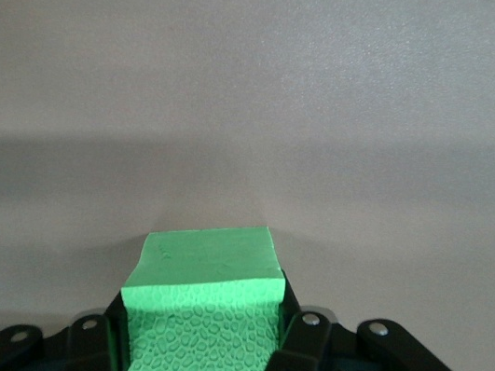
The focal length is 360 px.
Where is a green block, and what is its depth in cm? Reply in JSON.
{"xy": [204, 290], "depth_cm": 12.4}
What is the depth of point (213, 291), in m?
0.12
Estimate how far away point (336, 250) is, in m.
0.18
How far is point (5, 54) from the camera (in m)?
0.17
